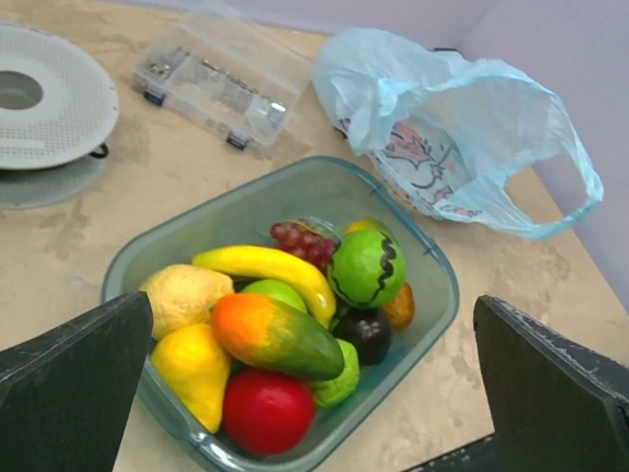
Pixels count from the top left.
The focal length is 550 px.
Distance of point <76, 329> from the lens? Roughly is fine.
11 cm.
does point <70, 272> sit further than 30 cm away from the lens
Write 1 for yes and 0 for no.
1
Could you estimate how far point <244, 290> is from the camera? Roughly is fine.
54 cm.
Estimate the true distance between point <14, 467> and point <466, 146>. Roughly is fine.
83 cm.
